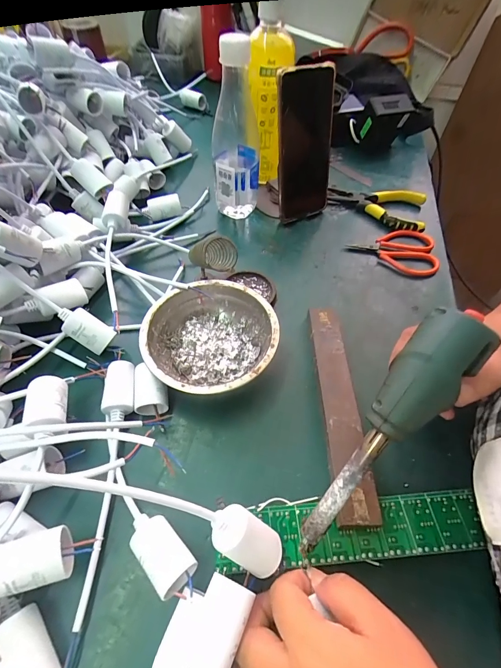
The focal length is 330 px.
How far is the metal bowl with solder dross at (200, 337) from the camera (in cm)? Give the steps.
Opposite edges: (138, 338), (279, 337)
Actual size ~ 14.1 cm
Size in the image = sqrt((279 - 138)**2 + (338 - 337)**2) = 141 px
Depth = focal length * actual size / size in the image = 330 * 14.1 / 141 = 33.0 cm
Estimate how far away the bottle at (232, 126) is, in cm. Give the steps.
Opposite edges: (235, 32), (235, 220)
Actual size ~ 23.3 cm
Size in the image = 220 - 32 = 188 px
Depth = focal length * actual size / size in the image = 330 * 23.3 / 188 = 40.9 cm
